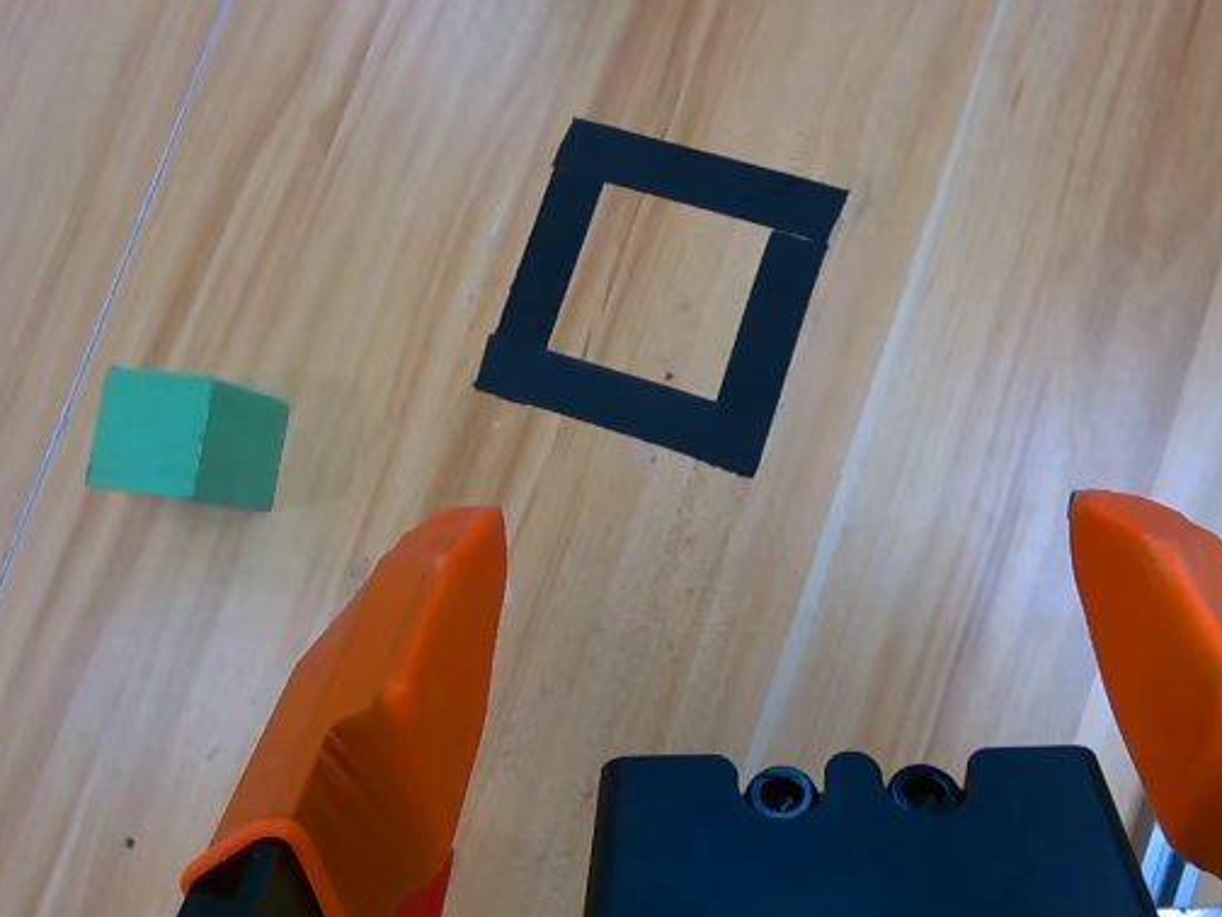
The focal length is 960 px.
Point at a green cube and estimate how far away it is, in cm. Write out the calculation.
Position in the image: (180, 435)
Opposite edges: (180, 497), (197, 374)
Size in pixels = sqrt((197 - 180)**2 + (497 - 374)**2) = 124 px
Actual size ~ 3.9 cm
Depth = focal length * actual size / size in pixels = 960 * 3.9 / 124 = 30.2 cm
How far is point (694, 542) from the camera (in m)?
0.311
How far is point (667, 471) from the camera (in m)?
0.316
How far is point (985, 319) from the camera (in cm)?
30.5
